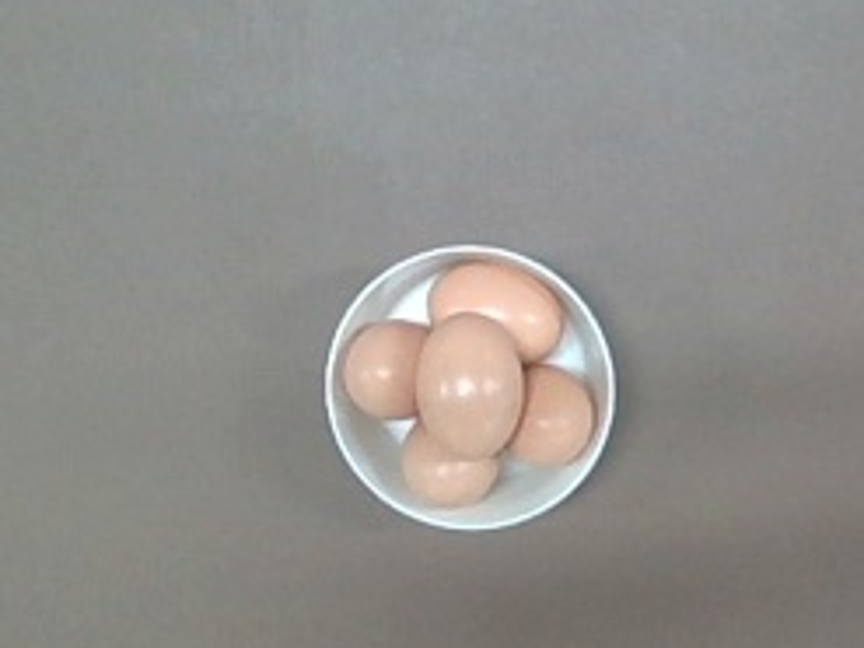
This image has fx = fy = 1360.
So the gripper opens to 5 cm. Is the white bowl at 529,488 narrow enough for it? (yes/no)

No

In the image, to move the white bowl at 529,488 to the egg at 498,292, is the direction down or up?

up

